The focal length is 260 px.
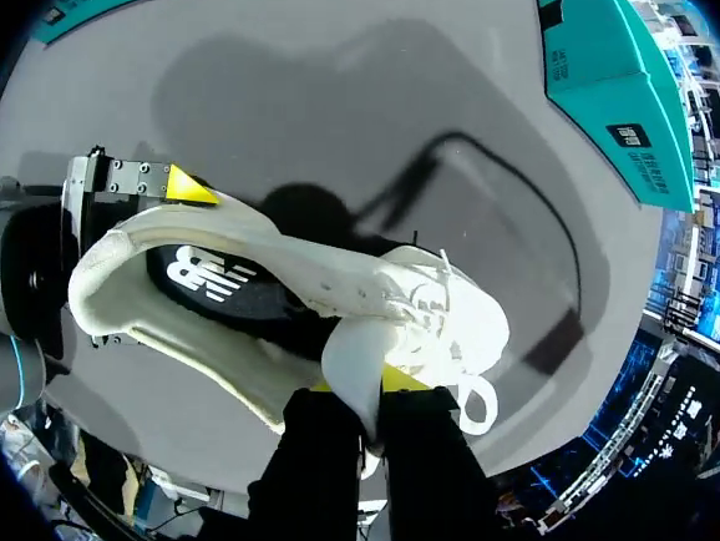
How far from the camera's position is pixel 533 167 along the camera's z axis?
0.708 ft

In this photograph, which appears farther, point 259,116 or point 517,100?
point 517,100

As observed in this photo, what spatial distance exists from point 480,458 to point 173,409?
1.451ft

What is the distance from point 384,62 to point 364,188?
11.3cm

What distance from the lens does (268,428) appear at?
22.9 cm

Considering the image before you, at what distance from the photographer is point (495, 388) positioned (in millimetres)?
276

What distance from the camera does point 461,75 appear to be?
0.591 ft

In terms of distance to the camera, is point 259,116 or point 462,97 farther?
point 462,97

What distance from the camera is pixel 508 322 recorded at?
0.253 metres

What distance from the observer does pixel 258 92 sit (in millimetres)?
157

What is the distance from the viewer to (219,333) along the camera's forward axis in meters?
0.152

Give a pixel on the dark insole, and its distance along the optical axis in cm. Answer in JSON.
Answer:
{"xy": [211, 282], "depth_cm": 14.8}

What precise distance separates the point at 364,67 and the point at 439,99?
0.224ft

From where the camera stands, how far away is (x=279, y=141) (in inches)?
6.74

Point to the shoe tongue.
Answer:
[351,357]

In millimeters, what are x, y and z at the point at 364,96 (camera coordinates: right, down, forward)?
(2, -135, 173)

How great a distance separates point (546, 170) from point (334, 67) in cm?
23.5

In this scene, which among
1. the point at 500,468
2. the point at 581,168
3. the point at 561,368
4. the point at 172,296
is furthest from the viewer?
the point at 500,468

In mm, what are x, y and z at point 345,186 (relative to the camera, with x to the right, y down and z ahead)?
(-11, -62, 189)
